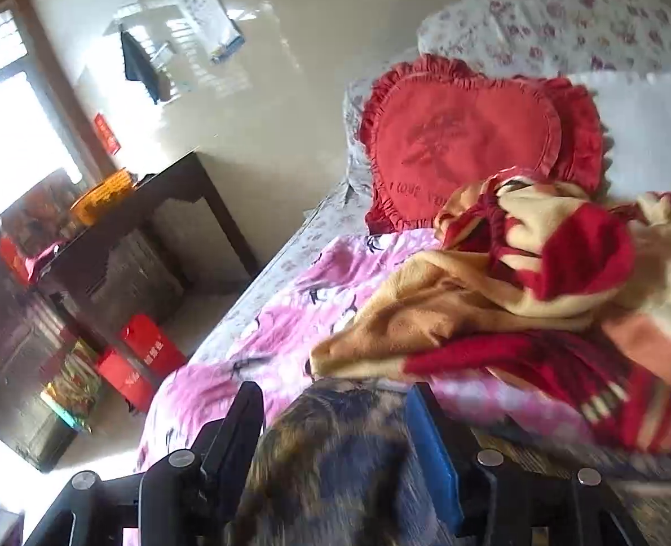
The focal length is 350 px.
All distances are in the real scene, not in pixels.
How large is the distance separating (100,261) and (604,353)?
1.435m

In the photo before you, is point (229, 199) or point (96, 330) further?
point (229, 199)

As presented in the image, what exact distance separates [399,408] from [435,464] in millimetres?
124

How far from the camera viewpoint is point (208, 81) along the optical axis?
1.201 m

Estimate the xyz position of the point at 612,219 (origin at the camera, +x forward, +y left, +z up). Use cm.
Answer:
(15.6, -16.3, 3.6)

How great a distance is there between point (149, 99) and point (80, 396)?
1.602 meters

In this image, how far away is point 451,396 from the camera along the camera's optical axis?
0.640 ft

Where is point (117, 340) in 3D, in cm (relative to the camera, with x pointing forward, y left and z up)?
(115.9, 86.3, -25.1)

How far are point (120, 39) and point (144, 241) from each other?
1.315 m

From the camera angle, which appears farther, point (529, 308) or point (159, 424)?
point (159, 424)

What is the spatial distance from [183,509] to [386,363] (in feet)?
0.595

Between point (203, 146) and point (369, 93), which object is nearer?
point (369, 93)

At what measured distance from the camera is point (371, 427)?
18.5 centimetres

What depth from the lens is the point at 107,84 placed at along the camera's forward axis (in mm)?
1420

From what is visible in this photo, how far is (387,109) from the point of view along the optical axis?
24.43 inches

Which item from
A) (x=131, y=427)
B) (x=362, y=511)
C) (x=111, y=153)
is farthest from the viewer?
(x=111, y=153)

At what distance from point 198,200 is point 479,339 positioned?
169.7cm

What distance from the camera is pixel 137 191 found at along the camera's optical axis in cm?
125.6

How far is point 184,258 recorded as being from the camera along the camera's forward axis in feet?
6.850

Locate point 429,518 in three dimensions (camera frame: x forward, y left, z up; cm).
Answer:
(13.2, -4.6, -11.6)

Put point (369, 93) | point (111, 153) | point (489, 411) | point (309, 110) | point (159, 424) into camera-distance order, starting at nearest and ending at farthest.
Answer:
1. point (489, 411)
2. point (159, 424)
3. point (369, 93)
4. point (309, 110)
5. point (111, 153)

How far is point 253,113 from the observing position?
123.1 centimetres

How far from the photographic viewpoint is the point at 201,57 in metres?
1.127
